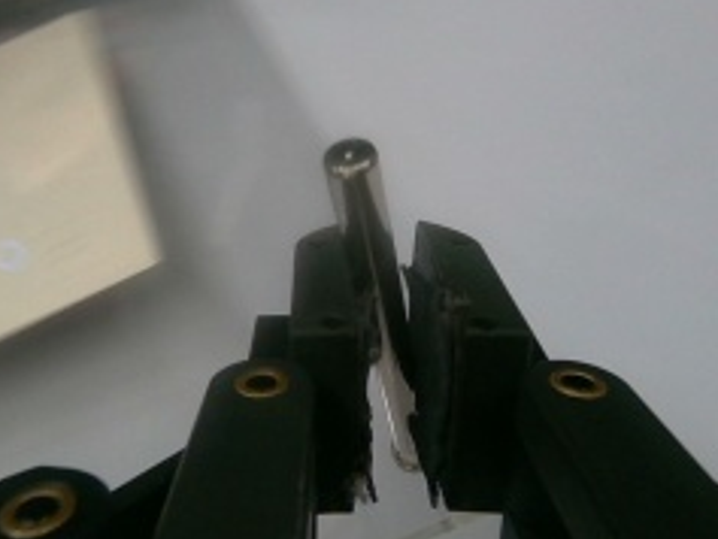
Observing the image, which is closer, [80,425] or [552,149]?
[80,425]

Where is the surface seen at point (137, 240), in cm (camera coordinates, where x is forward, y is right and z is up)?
(21.6, -7.4, 1.0)

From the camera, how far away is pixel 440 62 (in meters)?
0.278

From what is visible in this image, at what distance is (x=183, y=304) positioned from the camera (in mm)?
201

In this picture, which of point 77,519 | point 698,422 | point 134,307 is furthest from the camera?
point 134,307

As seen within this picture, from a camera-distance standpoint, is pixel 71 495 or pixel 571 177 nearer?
pixel 71 495

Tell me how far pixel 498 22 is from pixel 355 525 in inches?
9.04

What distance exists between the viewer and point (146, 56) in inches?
12.00

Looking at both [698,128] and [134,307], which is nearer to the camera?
[134,307]

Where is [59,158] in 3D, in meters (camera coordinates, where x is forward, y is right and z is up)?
(0.250, -0.118, 0.043)

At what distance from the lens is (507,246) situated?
0.678ft

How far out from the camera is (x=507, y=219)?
215mm

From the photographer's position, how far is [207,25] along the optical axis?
31.9 centimetres

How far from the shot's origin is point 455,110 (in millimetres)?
255

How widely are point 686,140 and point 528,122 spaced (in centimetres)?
5.3

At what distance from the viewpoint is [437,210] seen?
0.220 m

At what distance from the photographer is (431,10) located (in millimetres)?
308

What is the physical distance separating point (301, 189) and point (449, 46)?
105 millimetres

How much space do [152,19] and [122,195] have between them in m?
0.144

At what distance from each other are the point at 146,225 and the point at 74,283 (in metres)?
0.032

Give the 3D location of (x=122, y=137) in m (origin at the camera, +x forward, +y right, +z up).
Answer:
(0.260, -0.096, 0.054)

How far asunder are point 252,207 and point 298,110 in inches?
2.26

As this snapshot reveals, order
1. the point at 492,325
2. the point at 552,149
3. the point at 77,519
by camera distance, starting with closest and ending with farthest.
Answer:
the point at 77,519 < the point at 492,325 < the point at 552,149
